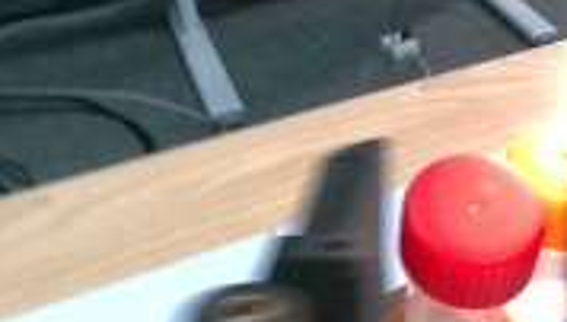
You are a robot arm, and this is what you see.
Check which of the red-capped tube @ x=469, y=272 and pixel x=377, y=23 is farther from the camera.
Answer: pixel x=377, y=23
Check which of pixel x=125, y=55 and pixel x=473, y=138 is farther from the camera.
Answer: pixel x=125, y=55
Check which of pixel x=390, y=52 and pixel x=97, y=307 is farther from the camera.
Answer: pixel x=390, y=52
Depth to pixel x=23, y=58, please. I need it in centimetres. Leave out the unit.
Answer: 170
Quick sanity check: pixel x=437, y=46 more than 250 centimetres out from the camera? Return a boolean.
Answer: False
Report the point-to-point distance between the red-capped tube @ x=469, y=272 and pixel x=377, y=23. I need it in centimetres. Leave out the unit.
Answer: 165
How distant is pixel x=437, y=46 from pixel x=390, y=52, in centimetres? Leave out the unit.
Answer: 12
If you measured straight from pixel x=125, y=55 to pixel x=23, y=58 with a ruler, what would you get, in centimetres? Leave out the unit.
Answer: 22
